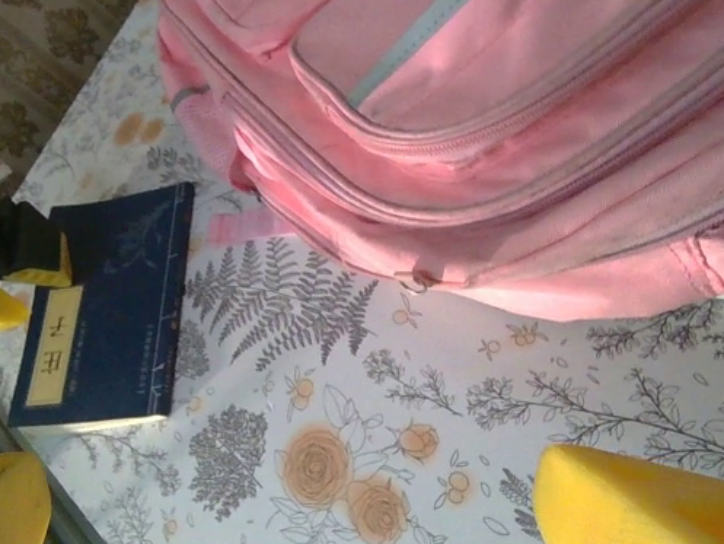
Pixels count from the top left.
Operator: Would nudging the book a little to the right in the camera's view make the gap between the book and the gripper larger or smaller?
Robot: Smaller
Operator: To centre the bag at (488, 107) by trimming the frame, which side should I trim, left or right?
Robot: Left
